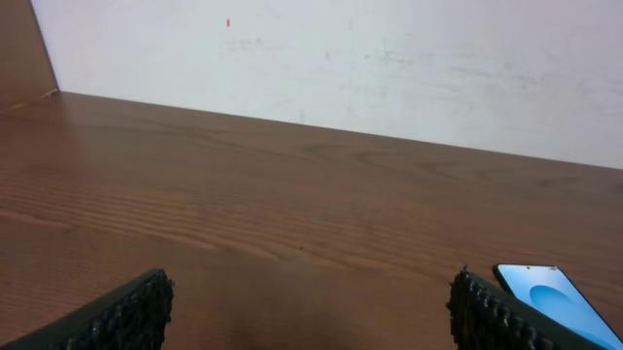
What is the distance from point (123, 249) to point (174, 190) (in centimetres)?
10.6

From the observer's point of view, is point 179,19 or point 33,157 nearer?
point 33,157

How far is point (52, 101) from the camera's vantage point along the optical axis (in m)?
0.583

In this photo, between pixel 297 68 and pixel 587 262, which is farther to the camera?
pixel 297 68

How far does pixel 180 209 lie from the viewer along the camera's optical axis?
0.367m

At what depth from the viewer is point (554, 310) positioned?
0.292 m

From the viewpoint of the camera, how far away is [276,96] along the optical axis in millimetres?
594

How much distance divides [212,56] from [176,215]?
1.092 ft

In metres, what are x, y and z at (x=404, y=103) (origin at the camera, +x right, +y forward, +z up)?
(0.166, 0.581, 0.133)

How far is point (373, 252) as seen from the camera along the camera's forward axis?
0.342 meters

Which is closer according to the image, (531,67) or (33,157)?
(33,157)

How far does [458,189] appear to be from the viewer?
47.5cm

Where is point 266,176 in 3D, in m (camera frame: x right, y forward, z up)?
(-0.067, 0.448, -0.001)

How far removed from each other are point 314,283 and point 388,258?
89mm

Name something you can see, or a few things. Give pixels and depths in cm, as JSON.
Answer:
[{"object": "white wall", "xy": [341, 58], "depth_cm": 54.9}, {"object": "table", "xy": [311, 316], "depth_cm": 26.9}]

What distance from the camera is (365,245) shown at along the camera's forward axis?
1.153ft

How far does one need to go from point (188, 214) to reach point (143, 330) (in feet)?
0.975

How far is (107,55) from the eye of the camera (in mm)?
581
